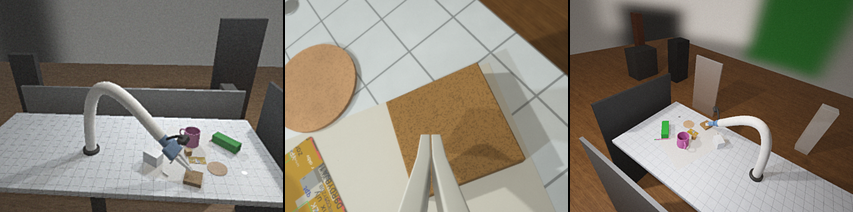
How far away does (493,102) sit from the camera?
7.27 inches

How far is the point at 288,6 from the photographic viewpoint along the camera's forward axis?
0.305m

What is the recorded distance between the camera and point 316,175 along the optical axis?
0.224m

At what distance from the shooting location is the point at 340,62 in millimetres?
254

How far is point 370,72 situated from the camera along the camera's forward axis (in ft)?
0.810

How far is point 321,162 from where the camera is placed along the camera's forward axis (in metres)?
0.227

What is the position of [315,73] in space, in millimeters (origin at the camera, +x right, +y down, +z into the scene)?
(-113, -33, 258)

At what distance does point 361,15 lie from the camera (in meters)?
0.274

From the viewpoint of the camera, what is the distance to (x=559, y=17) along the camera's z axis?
1136 mm

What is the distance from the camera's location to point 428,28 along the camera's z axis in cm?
24.6

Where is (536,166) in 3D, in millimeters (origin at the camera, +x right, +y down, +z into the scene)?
(79, 43, 185)

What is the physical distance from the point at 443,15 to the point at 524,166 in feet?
0.506

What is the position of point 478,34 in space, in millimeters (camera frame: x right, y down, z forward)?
(47, -64, 231)
